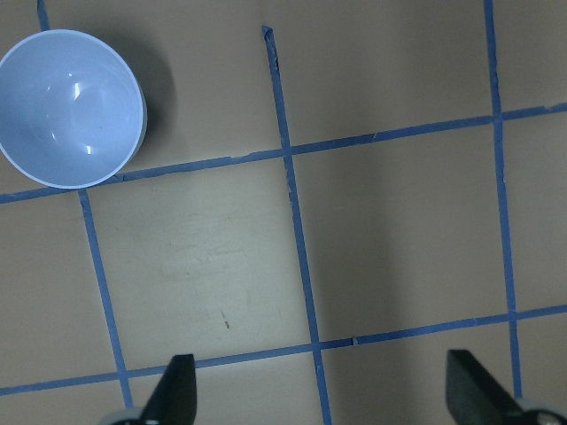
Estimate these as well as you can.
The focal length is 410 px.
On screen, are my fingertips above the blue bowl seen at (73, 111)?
No.
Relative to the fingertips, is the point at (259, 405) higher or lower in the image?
Lower.
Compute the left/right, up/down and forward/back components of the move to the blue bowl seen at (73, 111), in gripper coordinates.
24.9 cm to the left, 13.7 cm up and 30.6 cm forward.
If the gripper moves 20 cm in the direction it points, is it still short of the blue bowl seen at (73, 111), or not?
Yes
